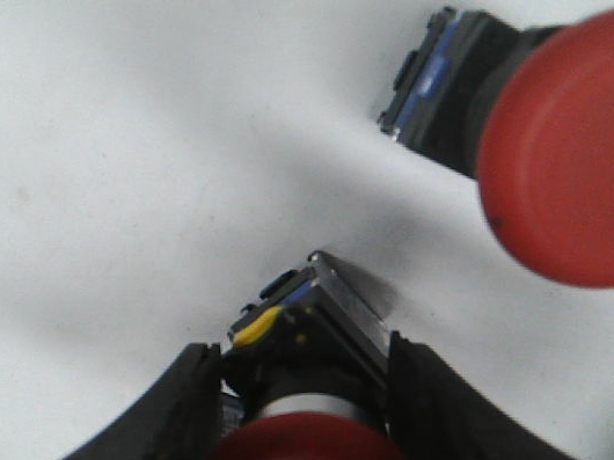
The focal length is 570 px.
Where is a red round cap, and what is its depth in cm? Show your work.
Position in the image: (576, 153)
Edge pixels: (575, 26), (575, 284)
Size in the image = 284 − 26 = 258 px
Physical size ≈ 3.4 cm
Depth = focal length × physical size ÷ size in the image = 570 × 3.4 ÷ 258 = 7.5 cm
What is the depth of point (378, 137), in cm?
14.7
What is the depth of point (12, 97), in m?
0.140
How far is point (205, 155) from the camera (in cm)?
14.7
